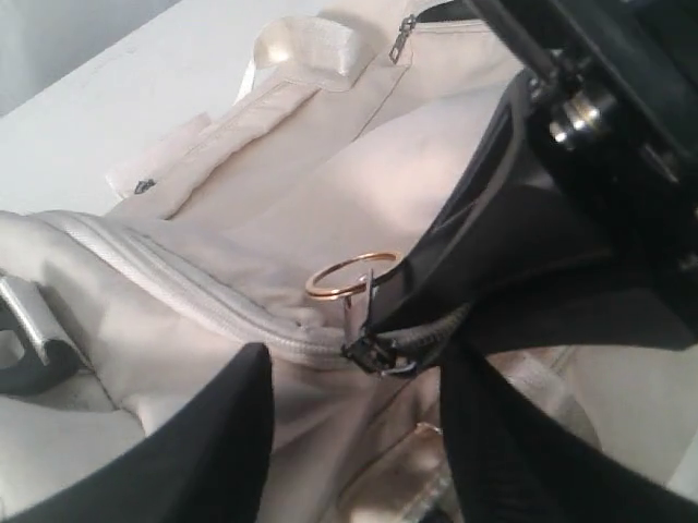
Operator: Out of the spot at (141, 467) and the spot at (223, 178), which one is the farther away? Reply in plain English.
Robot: The spot at (223, 178) lies farther out.
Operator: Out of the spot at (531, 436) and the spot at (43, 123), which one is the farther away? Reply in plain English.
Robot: The spot at (43, 123) lies farther out.
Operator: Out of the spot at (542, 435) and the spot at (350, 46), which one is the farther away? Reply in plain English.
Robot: The spot at (350, 46) lies farther out.
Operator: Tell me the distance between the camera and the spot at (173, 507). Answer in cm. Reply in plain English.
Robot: Maybe 6 cm.
